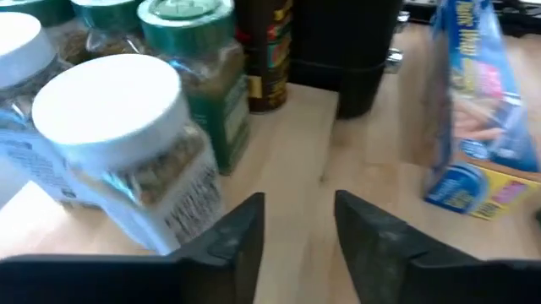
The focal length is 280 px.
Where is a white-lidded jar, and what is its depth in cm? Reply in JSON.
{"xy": [132, 143], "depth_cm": 8.2}
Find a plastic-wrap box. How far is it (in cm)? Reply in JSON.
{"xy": [483, 176], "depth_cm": 19.4}
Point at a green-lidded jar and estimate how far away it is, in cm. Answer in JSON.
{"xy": [188, 25], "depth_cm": 11.8}
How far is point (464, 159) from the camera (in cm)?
19.3
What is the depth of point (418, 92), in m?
0.33
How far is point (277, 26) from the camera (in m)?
0.18
